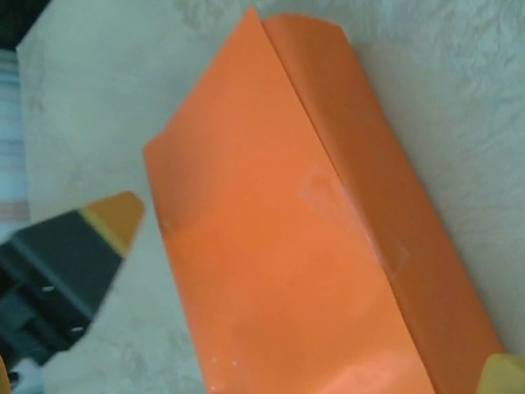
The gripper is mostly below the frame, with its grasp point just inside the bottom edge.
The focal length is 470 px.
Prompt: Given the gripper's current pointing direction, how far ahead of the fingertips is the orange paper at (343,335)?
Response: 8.8 centimetres.

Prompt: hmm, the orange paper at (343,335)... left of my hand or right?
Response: Right.

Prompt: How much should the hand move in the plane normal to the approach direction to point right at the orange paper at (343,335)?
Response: 4.3 centimetres right, 6.8 centimetres down.

